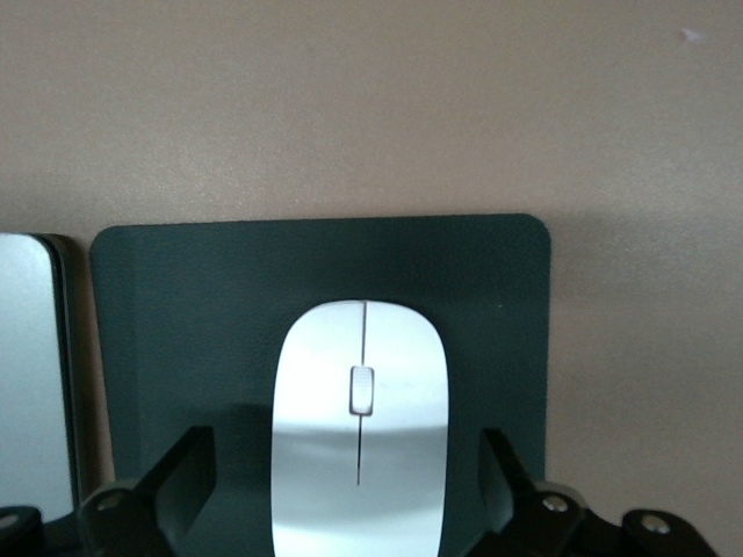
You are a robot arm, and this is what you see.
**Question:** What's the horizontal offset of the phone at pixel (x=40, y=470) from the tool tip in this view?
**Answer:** 10.6 cm to the left or so.

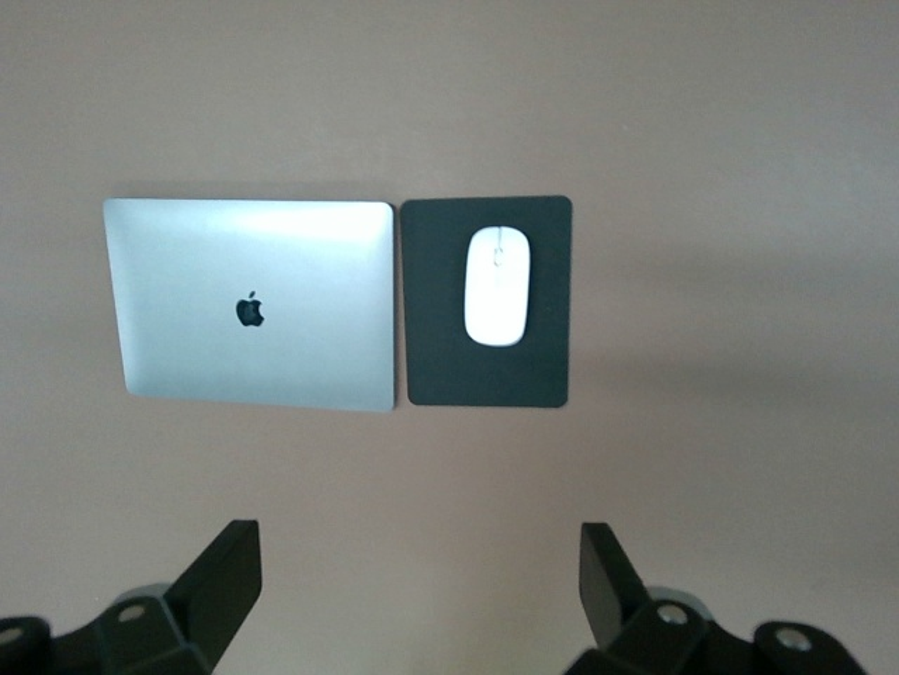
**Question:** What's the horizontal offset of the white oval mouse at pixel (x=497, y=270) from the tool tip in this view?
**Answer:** 5.2 cm to the right or so.

